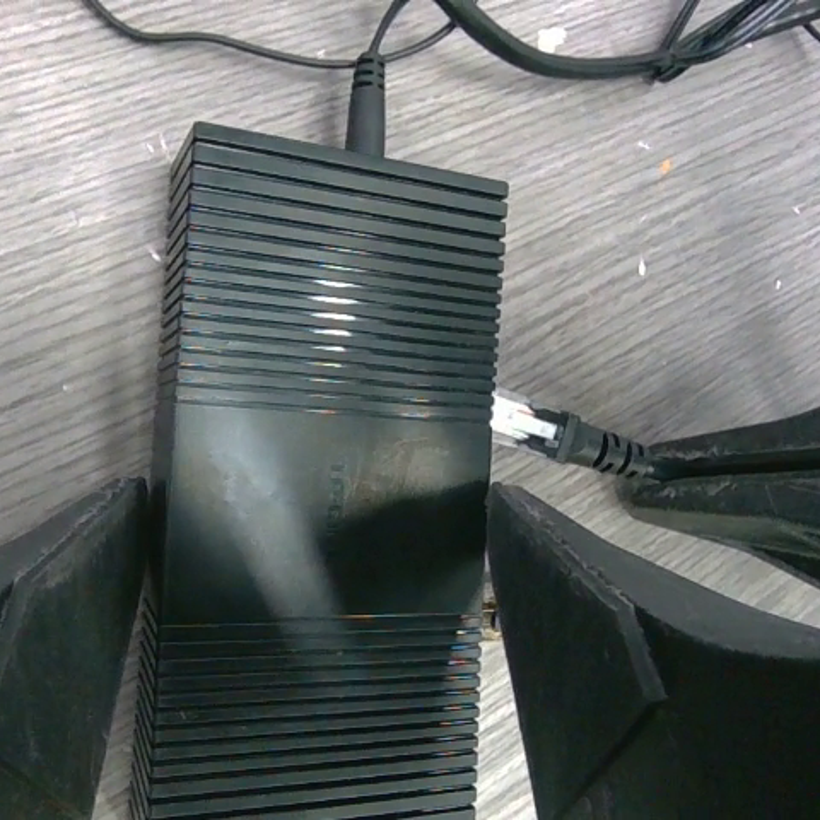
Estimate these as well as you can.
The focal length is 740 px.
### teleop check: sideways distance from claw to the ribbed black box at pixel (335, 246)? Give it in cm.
Right: 0.4 cm.

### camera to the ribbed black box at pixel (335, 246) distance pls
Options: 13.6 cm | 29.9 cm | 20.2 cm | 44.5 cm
13.6 cm

